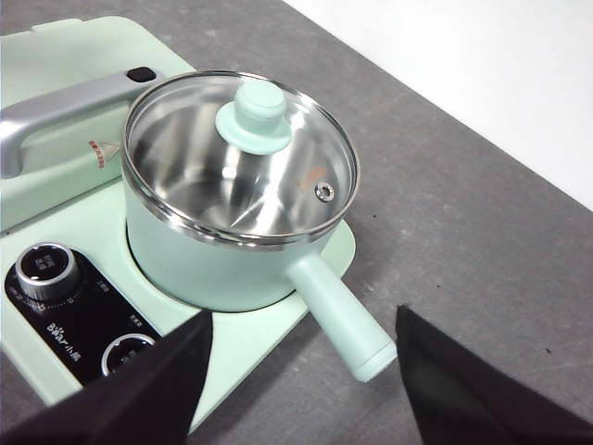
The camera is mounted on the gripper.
Q: Fingertips to the lid at (243, 153): how far? (in cm)
A: 16
Q: Tell me how much farther the gripper must advance to line up with the side handle at (342, 313). (in cm)
A: 11
Q: Is the side handle at (342, 313) right of the gripper or left of it?
A: right
